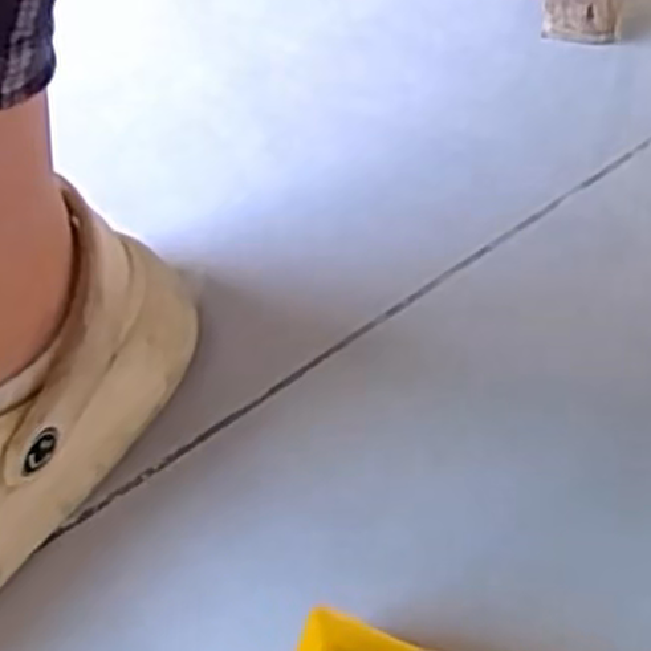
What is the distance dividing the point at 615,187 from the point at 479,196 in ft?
0.195

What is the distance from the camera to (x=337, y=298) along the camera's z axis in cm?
39.1

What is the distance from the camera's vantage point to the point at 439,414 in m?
0.355

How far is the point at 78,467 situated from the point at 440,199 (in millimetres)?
182

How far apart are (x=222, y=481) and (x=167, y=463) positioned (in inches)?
0.81

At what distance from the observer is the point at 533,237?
0.400m

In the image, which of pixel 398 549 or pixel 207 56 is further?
pixel 207 56

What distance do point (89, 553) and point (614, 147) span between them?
27.2cm

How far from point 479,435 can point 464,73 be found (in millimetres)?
206

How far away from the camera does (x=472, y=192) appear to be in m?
0.419

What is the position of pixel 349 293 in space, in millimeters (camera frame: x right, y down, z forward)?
(10, -13, 392)

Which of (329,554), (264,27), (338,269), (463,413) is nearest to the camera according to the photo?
(329,554)

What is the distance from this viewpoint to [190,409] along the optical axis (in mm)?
361

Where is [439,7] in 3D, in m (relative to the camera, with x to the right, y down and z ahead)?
(0.060, -0.166, 0.516)

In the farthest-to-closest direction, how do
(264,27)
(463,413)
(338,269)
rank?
(264,27), (338,269), (463,413)

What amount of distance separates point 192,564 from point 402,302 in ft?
0.416

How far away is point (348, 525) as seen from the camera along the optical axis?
0.325m

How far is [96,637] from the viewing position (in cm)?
30.9

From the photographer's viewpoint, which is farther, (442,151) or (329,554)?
(442,151)

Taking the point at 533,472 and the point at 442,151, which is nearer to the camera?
the point at 533,472

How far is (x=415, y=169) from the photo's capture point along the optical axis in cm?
43.2

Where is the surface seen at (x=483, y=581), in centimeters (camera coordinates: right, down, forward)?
(5.1, 8.2, 31.3)

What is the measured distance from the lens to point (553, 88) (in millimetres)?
464
